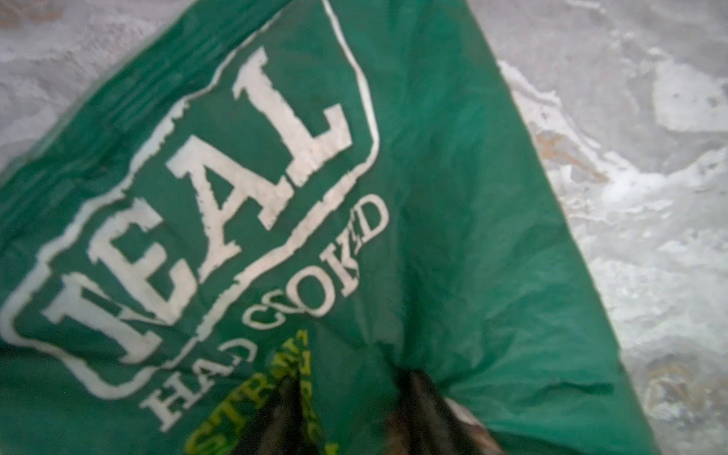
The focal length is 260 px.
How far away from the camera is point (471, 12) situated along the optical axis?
3.14 inches

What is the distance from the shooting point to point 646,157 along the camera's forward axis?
88 mm

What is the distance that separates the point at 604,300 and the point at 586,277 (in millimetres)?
11

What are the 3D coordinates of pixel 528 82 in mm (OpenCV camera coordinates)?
(50, -42, 84)

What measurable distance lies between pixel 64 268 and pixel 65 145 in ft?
0.12

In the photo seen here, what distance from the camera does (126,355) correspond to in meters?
0.08

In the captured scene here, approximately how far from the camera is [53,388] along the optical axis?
0.261 feet

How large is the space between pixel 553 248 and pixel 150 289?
130 millimetres

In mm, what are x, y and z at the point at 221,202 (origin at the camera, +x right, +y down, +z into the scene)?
(-44, -7, 79)

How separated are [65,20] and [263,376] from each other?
0.12 m

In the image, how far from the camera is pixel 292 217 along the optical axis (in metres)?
0.08

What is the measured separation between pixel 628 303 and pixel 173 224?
152mm

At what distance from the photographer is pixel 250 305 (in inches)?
3.25

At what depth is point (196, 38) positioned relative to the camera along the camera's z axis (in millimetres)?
79

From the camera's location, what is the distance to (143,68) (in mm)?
78

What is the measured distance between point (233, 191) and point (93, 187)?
0.149ft

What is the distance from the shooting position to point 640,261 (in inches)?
3.61

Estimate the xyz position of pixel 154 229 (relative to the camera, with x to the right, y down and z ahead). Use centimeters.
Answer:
(-6.5, 0.1, 7.9)
